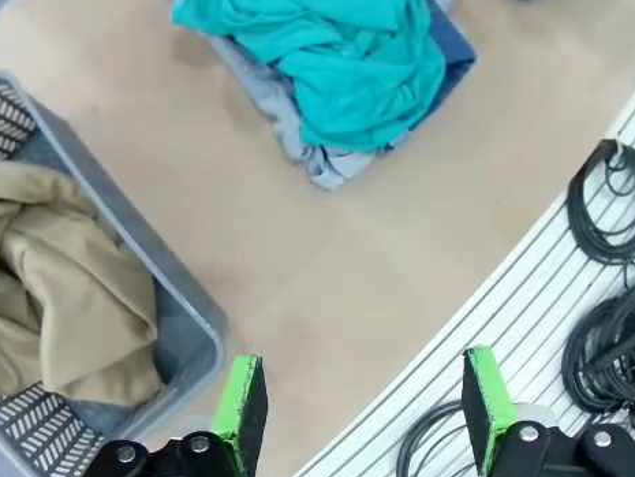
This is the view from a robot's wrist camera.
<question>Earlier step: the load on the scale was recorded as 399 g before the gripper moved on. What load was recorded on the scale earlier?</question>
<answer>The recorded load was 399 g.</answer>
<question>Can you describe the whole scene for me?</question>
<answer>A gripper with bright green-edged fingers is held above a tan surface. A grey basket with a tan cloth in it is on the left, and a pile of teal and blue fabric lies at the top. On the right is a white ribbed surface with coils of black cable on it.</answer>
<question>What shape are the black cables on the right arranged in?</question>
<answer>They are wound into rounded loops.</answer>
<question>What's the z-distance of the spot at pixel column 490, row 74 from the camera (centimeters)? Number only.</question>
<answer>48.9</answer>
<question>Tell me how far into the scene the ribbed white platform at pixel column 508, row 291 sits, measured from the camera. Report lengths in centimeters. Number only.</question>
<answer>64.5</answer>
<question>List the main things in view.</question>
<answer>Basket, folded fabrics, black cables, white ribbed surface, gripper fingers</answer>
